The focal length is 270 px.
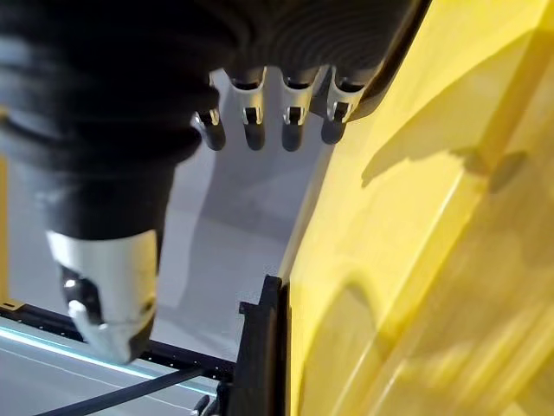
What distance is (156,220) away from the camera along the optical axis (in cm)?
7.9

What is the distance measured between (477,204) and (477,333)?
0.049 metres

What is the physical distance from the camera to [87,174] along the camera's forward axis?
0.203ft

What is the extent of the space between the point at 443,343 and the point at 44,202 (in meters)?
0.135

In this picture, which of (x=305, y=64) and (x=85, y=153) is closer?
(x=85, y=153)

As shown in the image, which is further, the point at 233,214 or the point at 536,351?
the point at 233,214

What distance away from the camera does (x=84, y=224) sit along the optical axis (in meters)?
0.069

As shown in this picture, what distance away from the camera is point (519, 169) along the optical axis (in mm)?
85

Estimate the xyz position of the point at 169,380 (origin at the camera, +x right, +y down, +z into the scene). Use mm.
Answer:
(-201, 341, 585)

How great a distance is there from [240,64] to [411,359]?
0.120m

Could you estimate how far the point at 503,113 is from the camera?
0.083 meters

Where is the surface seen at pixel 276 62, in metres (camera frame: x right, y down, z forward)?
(0.004, -0.051, 0.089)

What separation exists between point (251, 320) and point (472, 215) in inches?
7.89

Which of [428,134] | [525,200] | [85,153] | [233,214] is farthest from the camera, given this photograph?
[233,214]

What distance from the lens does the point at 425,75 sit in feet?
0.479

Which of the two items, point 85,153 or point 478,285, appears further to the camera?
point 478,285

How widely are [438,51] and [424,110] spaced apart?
3.4 cm

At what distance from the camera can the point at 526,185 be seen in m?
0.086

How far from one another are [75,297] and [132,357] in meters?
0.037

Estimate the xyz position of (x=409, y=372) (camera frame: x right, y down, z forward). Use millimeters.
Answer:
(55, 57, 104)

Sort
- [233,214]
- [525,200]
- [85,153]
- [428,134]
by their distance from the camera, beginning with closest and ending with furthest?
[85,153] < [525,200] < [428,134] < [233,214]

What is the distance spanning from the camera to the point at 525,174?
85 millimetres

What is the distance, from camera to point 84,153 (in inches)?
2.35
